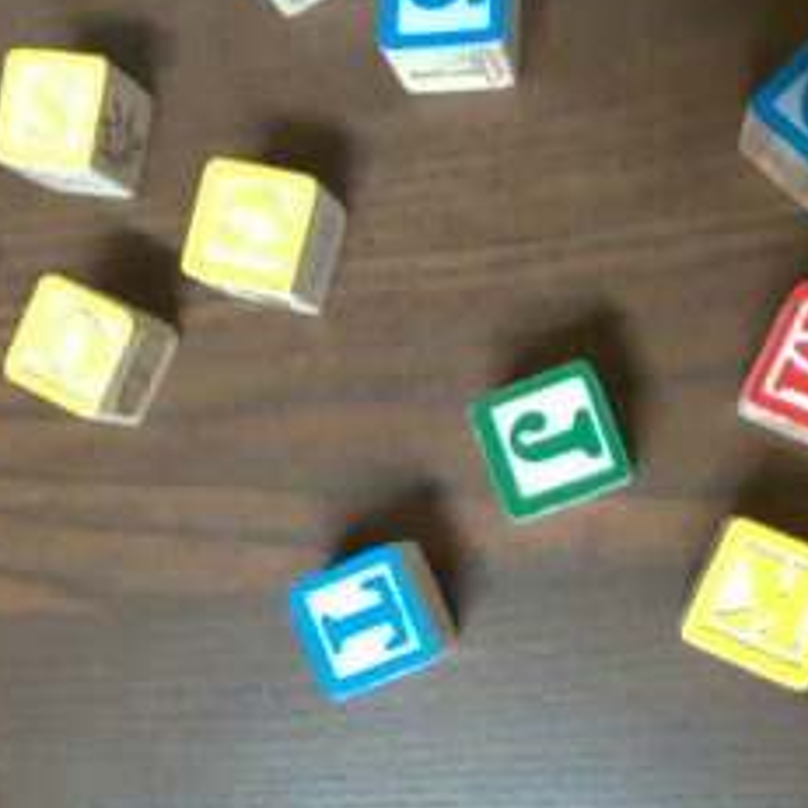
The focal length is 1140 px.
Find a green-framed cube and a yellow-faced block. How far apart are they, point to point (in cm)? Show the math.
Green-framed cube: pixel (543, 424), depth ~ 26.4 cm
Yellow-faced block: pixel (778, 585), depth ~ 25.0 cm
Offset across the image ~ 6.1 cm
Depth offset = 26.4 - 25.0 = 1.4 cm
Distance = sqrt(offset across the image**2 + depth offset**2) = sqrt(6.1**2 + 1.4**2) = 6.3 cm
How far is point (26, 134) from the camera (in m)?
0.300
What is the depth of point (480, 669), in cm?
29.8
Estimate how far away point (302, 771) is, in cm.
31.2
